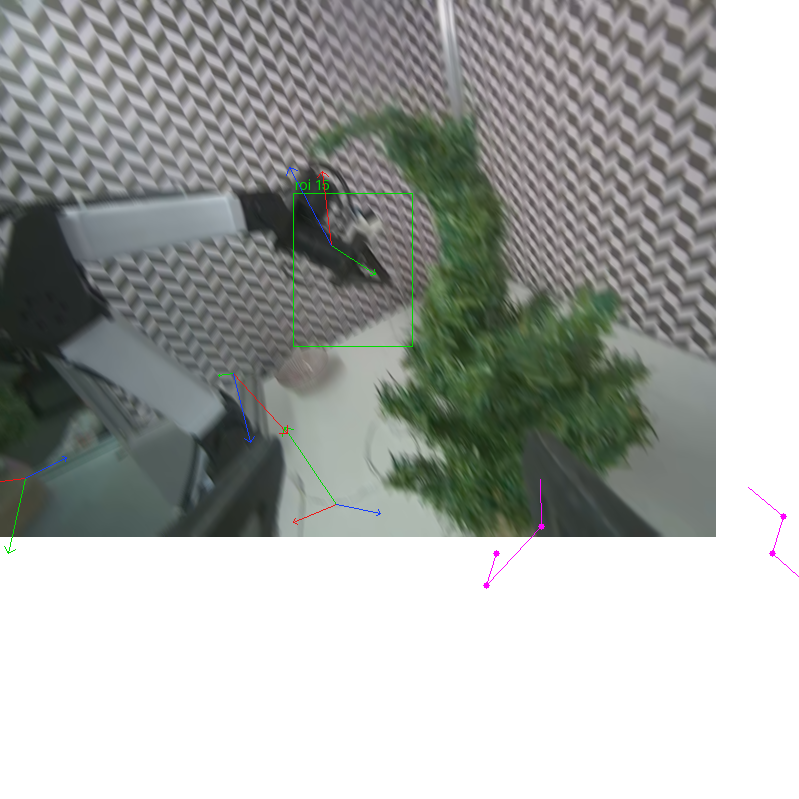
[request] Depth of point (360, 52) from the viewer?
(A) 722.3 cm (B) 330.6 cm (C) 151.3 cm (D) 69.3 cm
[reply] (D)
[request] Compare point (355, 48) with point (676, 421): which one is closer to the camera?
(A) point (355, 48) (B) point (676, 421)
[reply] (B)
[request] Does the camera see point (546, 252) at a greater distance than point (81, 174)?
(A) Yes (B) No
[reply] (A)
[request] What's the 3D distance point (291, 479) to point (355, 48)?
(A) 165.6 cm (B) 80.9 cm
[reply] (B)
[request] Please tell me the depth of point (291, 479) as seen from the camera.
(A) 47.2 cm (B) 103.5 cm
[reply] (A)
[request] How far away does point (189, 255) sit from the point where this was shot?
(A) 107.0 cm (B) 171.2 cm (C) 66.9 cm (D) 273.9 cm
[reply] (C)
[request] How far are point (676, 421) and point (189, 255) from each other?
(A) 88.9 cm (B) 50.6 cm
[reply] (A)
